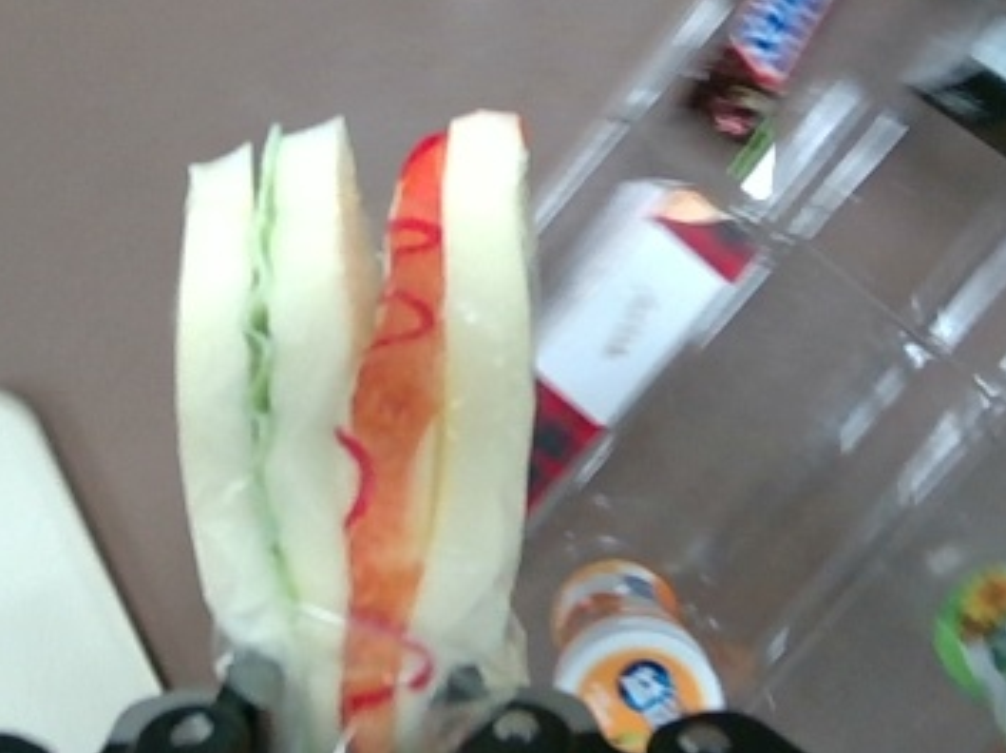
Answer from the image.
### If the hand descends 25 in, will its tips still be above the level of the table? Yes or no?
no

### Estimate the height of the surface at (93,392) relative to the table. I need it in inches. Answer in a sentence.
The surface at (93,392) is 0.0 in above the table.

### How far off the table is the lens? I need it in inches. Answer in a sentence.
The camera is 21.1 in above the table.

